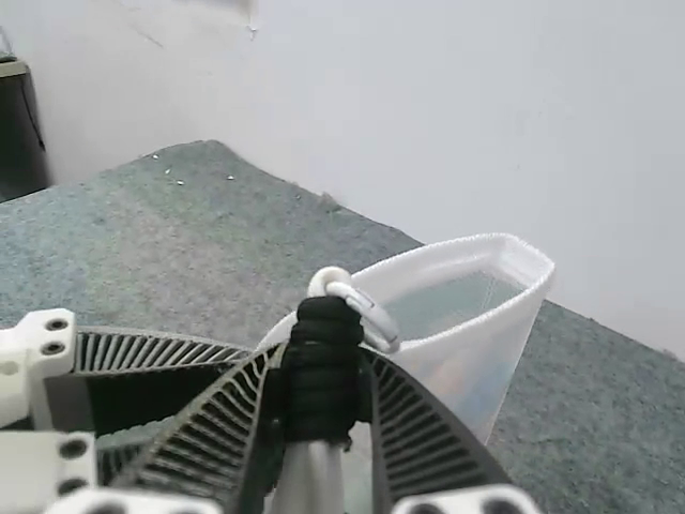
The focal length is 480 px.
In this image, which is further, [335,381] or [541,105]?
[541,105]

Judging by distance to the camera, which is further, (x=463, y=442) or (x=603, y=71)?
(x=603, y=71)

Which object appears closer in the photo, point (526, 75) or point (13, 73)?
point (526, 75)

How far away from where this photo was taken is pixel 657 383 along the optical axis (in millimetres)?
453

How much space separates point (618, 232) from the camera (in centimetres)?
46.7

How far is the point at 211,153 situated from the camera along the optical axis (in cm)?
73.8

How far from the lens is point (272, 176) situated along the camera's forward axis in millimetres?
707

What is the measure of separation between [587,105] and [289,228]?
1.135 ft

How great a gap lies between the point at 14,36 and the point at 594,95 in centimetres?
117.6

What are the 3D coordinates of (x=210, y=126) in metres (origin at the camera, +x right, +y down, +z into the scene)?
(-0.227, -0.208, 0.772)

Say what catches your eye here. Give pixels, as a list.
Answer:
- white bead [333,276]
- pouch [471,311]

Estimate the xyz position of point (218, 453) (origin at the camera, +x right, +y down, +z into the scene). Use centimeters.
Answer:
(-2.4, 3.6, 8.8)

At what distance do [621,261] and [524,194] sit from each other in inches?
4.47

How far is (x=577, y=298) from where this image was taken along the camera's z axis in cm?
52.2

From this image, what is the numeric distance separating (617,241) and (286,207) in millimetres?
387

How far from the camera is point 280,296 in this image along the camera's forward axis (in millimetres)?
491

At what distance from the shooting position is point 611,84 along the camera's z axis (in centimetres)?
41.6

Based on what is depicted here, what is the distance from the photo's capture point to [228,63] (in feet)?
2.249
